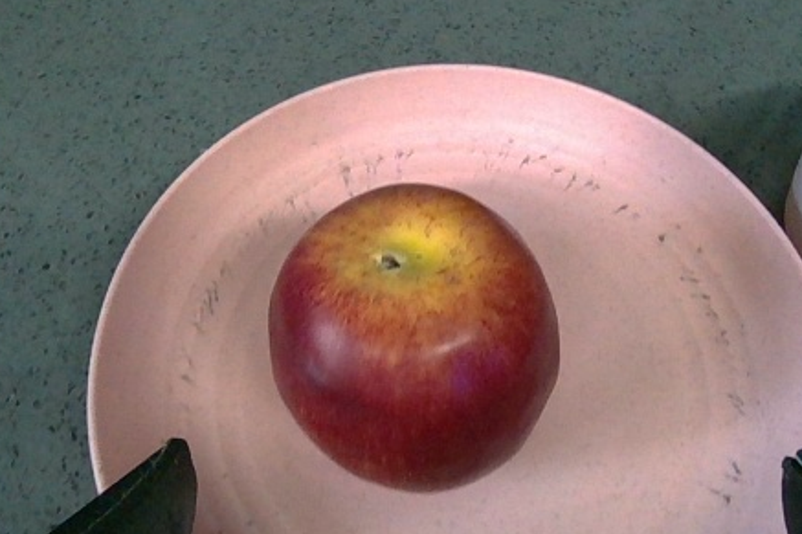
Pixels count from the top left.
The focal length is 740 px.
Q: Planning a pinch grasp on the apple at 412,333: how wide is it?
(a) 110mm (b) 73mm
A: b
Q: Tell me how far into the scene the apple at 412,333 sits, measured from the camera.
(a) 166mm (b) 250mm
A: a
